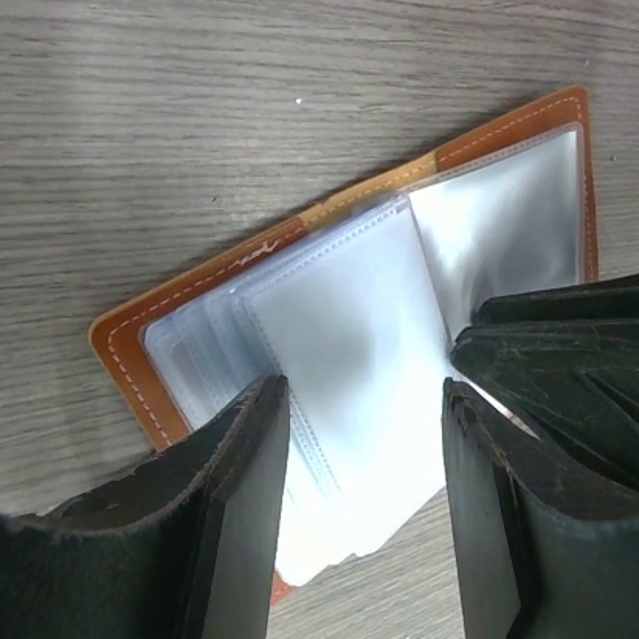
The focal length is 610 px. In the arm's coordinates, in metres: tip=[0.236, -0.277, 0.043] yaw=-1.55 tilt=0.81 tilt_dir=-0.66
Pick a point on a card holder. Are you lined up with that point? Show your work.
Card holder: pixel (124, 349)
Going straight down, the gripper lands at: (323, 367)
Gap right in the picture ≈ -0.049 m
Gap up in the picture ≈ 0.012 m
Picture right, in the arm's axes = (cos(yaw), sin(yaw)) = (cos(-1.55), sin(-1.55)) = (0.021, -1.000)
Picture up, in the arm's axes = (-sin(yaw), cos(yaw)) = (1.000, 0.021)
Move = gap right × picture right + gap up × picture up = -0.049 × (0.021, -1.000) + 0.012 × (1.000, 0.021) = (0.011, 0.049) m
Goal = tip + move = (0.236, -0.277) + (0.011, 0.049) = (0.247, -0.228) m
Distance to move = √(0.011² + 0.049²) = 0.050 m
Lined up (within 0.02 m)? 0.050 ≥ 0.02, so no
